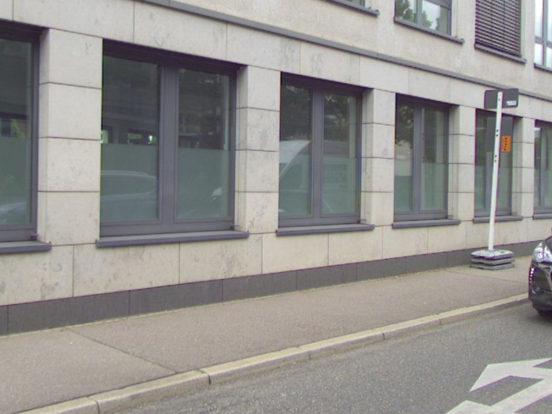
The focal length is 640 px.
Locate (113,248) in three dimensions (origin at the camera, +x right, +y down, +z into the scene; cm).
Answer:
(-166, 42, 641)

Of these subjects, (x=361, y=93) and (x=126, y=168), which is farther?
(x=361, y=93)

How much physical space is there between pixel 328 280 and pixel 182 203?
8.76ft

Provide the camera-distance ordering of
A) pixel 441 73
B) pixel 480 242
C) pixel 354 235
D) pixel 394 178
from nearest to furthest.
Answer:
pixel 354 235 → pixel 394 178 → pixel 441 73 → pixel 480 242

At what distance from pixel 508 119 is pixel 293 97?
15.6 ft

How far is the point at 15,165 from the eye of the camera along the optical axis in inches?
229

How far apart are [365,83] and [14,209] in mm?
5798

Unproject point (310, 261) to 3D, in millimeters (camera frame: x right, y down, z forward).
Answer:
(448, 704, 8817)

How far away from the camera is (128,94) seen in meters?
10.8

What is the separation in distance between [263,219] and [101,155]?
2372mm

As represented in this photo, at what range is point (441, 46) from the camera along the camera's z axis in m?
11.3

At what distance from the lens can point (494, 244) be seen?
469 inches

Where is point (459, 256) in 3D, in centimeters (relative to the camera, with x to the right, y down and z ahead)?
(318, 84, 1187)

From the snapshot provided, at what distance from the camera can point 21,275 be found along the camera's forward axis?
5667mm

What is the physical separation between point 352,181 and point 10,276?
19.0 feet

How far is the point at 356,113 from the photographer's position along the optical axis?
1008 centimetres

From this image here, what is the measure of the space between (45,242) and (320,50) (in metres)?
4.72

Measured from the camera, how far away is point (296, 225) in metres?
8.68

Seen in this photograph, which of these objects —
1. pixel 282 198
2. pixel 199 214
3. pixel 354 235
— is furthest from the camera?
pixel 354 235

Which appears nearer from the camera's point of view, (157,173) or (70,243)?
(70,243)

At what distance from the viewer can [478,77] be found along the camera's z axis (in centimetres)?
1213

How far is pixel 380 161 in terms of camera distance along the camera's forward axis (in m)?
9.93

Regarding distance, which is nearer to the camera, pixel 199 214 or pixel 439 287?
pixel 199 214
